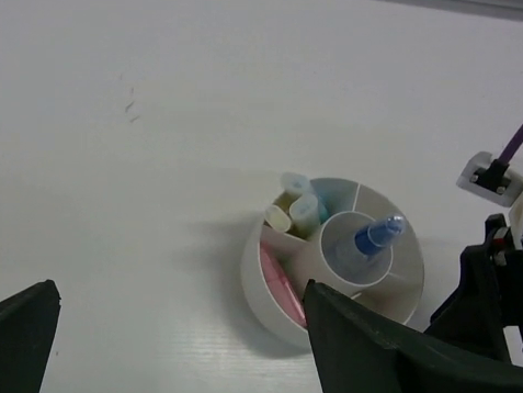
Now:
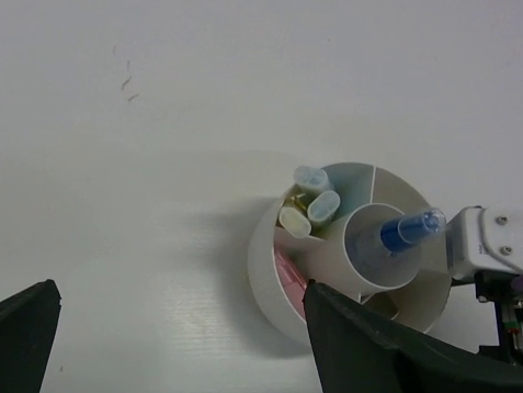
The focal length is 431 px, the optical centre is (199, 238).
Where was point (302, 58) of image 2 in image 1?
[294, 86]
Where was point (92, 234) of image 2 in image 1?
[99, 243]
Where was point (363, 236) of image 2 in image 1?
[342, 241]
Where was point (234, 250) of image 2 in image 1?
[229, 259]
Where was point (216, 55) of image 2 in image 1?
[215, 84]
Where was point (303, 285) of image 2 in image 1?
[285, 285]
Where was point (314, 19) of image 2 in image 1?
[306, 50]
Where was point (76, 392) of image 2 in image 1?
[80, 387]
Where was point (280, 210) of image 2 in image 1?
[264, 217]
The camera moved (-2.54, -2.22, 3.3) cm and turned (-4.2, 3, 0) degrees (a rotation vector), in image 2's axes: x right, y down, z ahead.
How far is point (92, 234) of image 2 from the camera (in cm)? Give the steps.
Same point in image 1: (99, 243)
Lens distortion: small
Without the rotation = (99, 243) rotated by (4.2, -3, 0) degrees = (75, 211)
Disparity in y = 211 - 234 = -23 px
Pixels from centre = 211 - 238 = -27 px
Depth = (focal length * move down - pixels from centre * move ahead) / disparity = (431 * (-2.22) - (-27) * 3.3) / (-23) = (-956.82 - (-89.1)) / (-23) = -867.72 / (-23) = 37.7 cm
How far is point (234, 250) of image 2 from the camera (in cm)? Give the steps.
Same point in image 1: (229, 259)
Lens distortion: small
Without the rotation = (229, 259) rotated by (4.2, -3, 0) degrees = (206, 227)
Disparity in x = 206 - 234 = -28 px
Pixels from centre = 206 - 199 = 7 px
Depth = (focal length * move right - pixels from centre * move ahead) / disparity = (431 * (-2.54) - 7 * 3.3) / (-28) = (-1094.74 - 23.1) / (-28) = -1117.84 / (-28) = 39.9 cm
